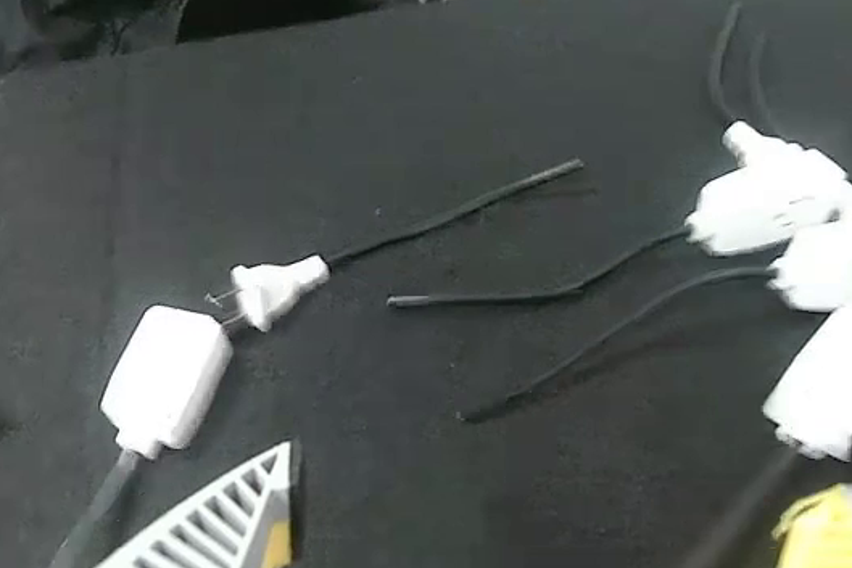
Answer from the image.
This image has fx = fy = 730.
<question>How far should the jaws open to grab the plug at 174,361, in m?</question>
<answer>0.042 meters</answer>
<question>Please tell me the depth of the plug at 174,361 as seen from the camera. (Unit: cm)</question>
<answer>28.9 centimeters</answer>
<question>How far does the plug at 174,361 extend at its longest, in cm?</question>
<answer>6.1 centimeters</answer>
